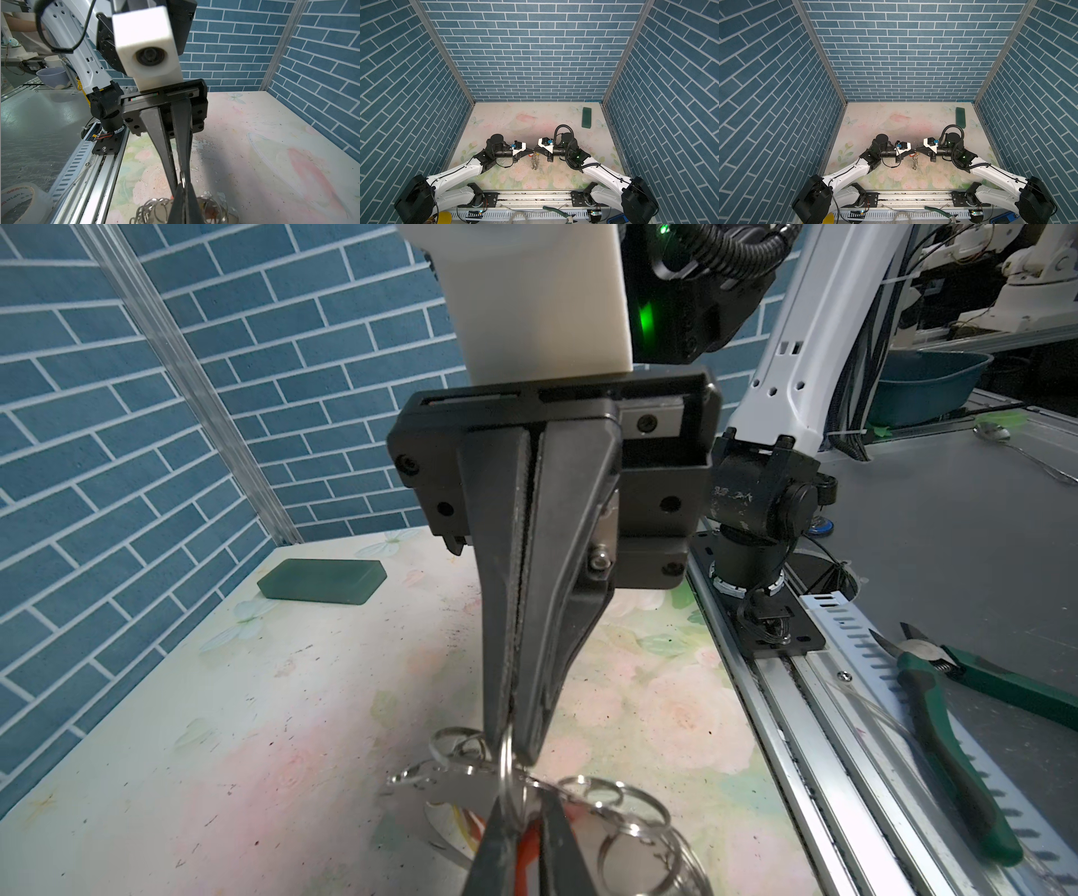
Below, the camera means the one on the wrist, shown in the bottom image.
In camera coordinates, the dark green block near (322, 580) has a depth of 54.8 cm.
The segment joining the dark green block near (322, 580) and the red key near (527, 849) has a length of 55.4 cm.
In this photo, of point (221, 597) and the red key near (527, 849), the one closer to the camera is the red key near (527, 849).
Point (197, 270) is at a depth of 52.9 cm.
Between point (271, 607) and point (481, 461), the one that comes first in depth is point (481, 461).
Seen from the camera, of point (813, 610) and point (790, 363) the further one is point (813, 610).
